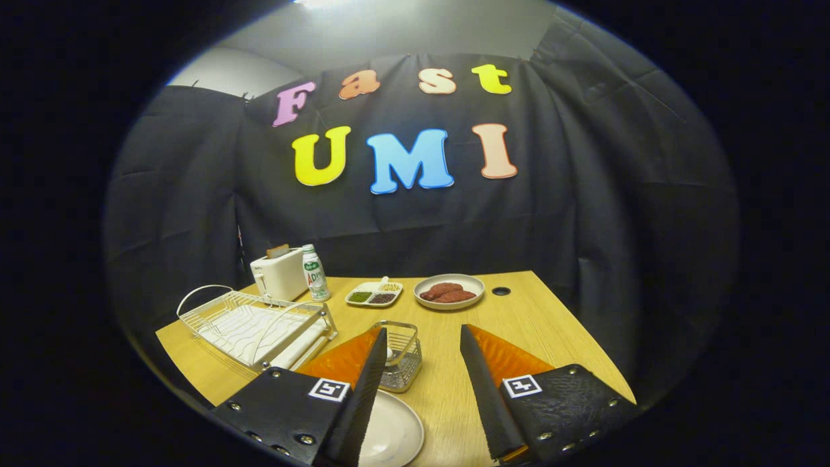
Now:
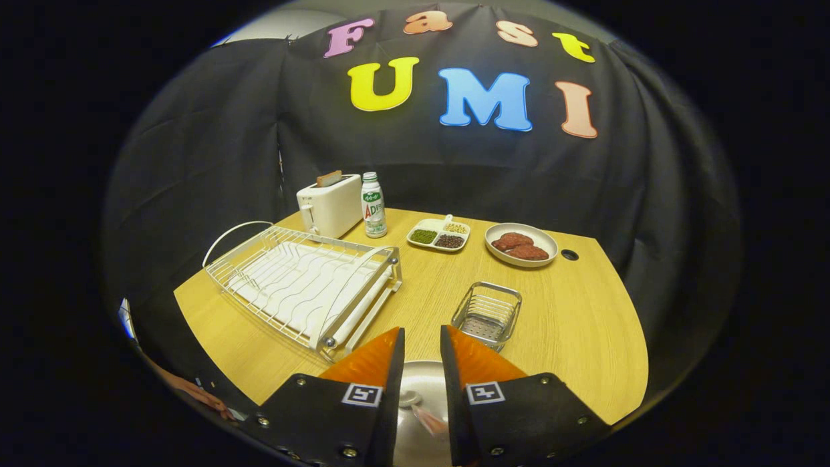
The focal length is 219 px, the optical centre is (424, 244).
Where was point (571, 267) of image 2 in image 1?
[501, 301]
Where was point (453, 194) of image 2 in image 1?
[390, 259]
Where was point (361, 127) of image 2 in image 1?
[306, 201]
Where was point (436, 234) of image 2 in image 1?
[371, 294]
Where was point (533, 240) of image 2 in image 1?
[462, 285]
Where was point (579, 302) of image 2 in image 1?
[510, 332]
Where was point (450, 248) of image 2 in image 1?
[382, 304]
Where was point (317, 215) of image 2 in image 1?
[268, 282]
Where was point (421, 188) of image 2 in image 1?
[362, 254]
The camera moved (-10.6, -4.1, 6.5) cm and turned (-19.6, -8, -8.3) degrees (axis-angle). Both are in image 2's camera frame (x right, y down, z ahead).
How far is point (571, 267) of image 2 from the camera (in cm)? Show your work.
In image 1: (501, 301)
Lens distortion: too large to triangulate
Estimated depth ~ 45.7 cm
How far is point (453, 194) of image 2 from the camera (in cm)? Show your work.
In image 1: (390, 259)
Lens distortion: too large to triangulate
Estimated depth ~ 80.5 cm
